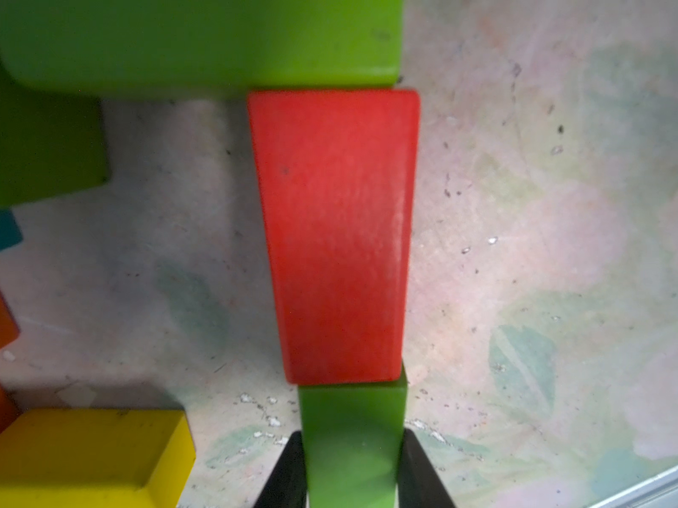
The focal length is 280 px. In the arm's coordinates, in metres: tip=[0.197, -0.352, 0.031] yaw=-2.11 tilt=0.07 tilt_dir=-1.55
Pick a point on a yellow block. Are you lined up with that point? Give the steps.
Yellow block: at (68, 457)
Spot straight below the gripper: (354, 425)
Error right in the picture ≈ -0.092 m
Error up in the picture ≈ -0.005 m
Picture right, in the arm's axes = (cos(yaw), sin(yaw)) = (cos(-2.11), sin(-2.11)) = (-0.513, -0.858)
Picture up, in the arm's axes = (-sin(yaw), cos(yaw)) = (0.858, -0.513)
Move = error right * picture right + error up * picture up = -0.092 * (-0.513, -0.858) + (-0.005) * (0.858, -0.513) = (0.043, 0.082) m
New position = tip + move = (0.197, -0.352) + (0.043, 0.082) = (0.240, -0.270) m
Distance to move = sqrt(0.043^2 + 0.082^2) = 0.093 m
Lined up (within 0.02 m)? 0.093 >= 0.02, so no
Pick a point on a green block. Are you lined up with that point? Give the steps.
Green block: at (350, 415)
Spot straight below the gripper: (354, 425)
Error right in the picture ≈ -0.001 m
Error up in the picture ≈ 0.021 m
Picture right, in the arm's axes = (cos(yaw), sin(yaw)) = (cos(-2.11), sin(-2.11)) = (-0.513, -0.858)
Picture up, in the arm's axes = (-sin(yaw), cos(yaw)) = (0.858, -0.513)
Move = error right * picture right + error up * picture up = -0.001 * (-0.513, -0.858) + 0.021 * (0.858, -0.513) = (0.019, -0.010) m
New position = tip + move = (0.197, -0.352) + (0.019, -0.010) = (0.216, -0.362) m
Distance to move = sqrt(0.019^2 + (-0.010)^2) = 0.021 m
Lined up (within 0.02 m)? 0.021 >= 0.02, so no
